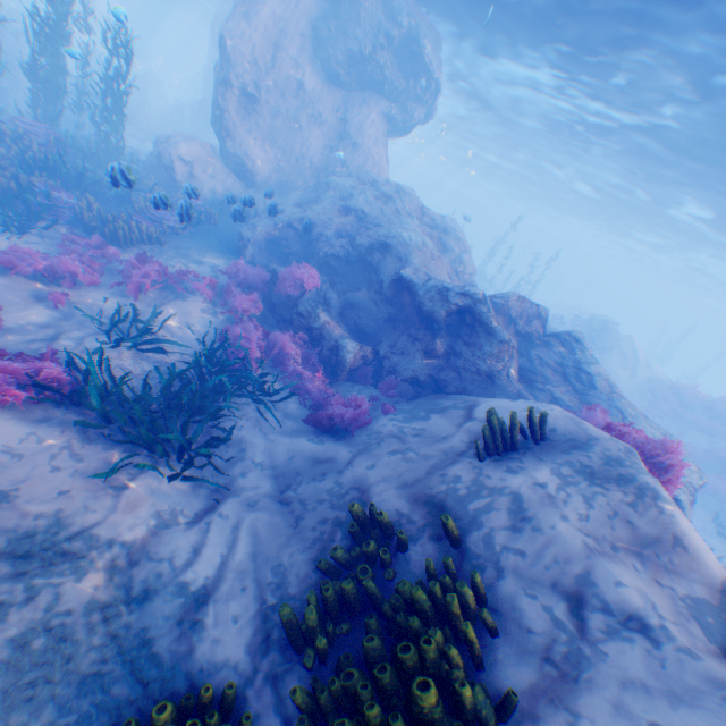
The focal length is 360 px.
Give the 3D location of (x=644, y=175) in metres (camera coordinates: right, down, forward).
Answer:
(17.06, -11.36, 21.97)

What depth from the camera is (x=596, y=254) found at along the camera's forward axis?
208ft

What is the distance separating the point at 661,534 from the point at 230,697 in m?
4.83

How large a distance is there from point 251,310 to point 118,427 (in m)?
4.80

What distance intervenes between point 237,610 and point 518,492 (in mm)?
3700

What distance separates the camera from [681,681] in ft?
9.84

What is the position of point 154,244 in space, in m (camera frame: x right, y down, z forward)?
(-6.52, -3.71, 11.37)

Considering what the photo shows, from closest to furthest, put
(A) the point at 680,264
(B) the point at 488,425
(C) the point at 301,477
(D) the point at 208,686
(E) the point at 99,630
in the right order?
(D) the point at 208,686 → (E) the point at 99,630 → (B) the point at 488,425 → (C) the point at 301,477 → (A) the point at 680,264

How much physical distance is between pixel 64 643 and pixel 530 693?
416 centimetres

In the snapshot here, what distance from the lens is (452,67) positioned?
70.0ft

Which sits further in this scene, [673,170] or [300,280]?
[673,170]

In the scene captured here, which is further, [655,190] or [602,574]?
[655,190]

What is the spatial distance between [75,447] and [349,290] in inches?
323

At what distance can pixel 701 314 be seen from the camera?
223 ft

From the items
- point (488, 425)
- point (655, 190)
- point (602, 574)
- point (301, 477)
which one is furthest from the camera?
point (655, 190)

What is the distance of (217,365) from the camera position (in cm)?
790

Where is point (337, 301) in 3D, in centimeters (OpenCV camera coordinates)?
(-76, -184, 1081)

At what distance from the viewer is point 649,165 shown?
20359 mm

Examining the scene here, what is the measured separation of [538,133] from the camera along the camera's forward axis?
24.2 metres

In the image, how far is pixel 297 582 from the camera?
15.1ft

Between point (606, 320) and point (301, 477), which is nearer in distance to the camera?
point (301, 477)

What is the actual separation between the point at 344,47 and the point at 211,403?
18065 millimetres

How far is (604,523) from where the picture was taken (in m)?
4.29
